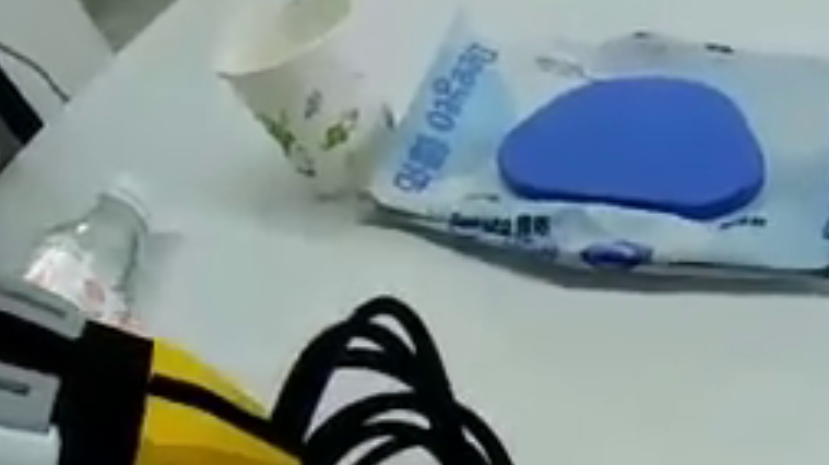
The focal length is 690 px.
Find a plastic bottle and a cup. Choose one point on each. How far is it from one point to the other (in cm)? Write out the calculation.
Plastic bottle: at (83, 263), depth ~ 29.1 cm
Cup: at (289, 67), depth ~ 27.5 cm
Difference in the image plane ~ 13.7 cm
Depth difference = 29.1 - 27.5 = 1.6 cm
Straight-line distance = sqrt(difference in the image plane**2 + depth difference**2) = sqrt(13.7**2 + 1.6**2) = 13.8 cm
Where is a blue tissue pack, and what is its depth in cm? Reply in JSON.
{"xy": [637, 155], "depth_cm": 26.2}
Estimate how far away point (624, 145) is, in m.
0.268
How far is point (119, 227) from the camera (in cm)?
32.4
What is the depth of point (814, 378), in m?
0.183
